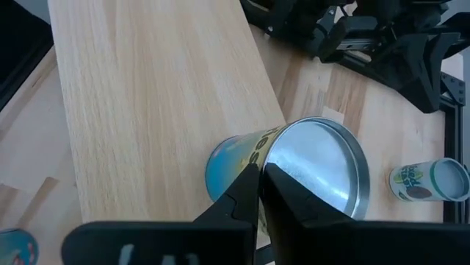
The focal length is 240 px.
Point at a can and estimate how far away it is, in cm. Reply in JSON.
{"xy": [433, 180], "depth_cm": 35.2}
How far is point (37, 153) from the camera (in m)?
0.320
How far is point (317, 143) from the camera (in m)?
0.132
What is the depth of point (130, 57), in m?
0.231
